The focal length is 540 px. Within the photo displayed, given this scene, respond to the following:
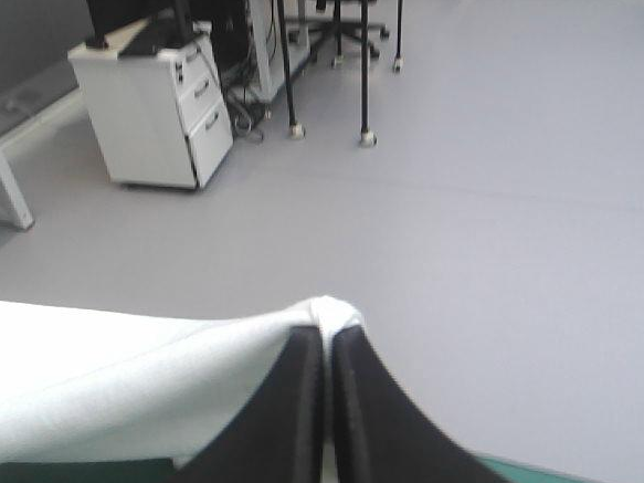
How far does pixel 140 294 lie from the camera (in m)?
1.842

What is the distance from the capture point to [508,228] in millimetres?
2060

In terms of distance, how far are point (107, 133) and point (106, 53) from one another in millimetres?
350

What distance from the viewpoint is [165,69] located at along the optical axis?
1994mm

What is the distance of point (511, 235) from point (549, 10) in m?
2.918

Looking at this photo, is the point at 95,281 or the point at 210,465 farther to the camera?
the point at 95,281

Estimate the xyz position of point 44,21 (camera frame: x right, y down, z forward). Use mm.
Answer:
(-1505, -1195, 2930)

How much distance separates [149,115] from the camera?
2145 mm

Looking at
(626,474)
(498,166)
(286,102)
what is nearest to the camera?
(626,474)

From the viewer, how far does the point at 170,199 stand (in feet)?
7.641

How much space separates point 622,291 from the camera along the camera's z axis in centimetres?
177.2

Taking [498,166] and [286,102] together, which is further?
[286,102]

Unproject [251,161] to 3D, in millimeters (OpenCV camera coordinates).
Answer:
(-337, -379, 2580)

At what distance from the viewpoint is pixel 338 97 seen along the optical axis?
3144 millimetres

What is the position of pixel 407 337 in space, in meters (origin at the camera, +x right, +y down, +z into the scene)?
(0.253, 0.285, 1.639)

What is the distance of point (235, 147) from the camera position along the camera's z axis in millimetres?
2688

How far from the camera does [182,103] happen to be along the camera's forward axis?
211.2cm

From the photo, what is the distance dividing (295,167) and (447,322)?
44.82 inches

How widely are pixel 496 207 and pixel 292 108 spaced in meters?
1.197

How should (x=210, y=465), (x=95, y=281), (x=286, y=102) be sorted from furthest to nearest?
(x=286, y=102) → (x=95, y=281) → (x=210, y=465)

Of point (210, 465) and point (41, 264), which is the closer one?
point (210, 465)

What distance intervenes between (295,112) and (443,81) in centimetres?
92.4

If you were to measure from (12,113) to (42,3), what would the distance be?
0.611 meters
